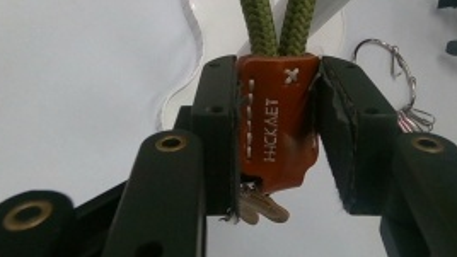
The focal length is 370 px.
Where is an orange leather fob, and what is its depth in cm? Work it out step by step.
Position in the image: (277, 131)
Edges: (277, 59), (280, 190)
Apparent span = √((280 − 277)² + (190 − 59)²) = 131 px
Physical span ≈ 3.7 cm
Depth = focal length × physical span ÷ apparent span = 370 × 3.7 ÷ 131 = 10.5 cm
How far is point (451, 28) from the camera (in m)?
0.49
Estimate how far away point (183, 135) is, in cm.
7.9
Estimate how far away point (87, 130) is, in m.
0.25
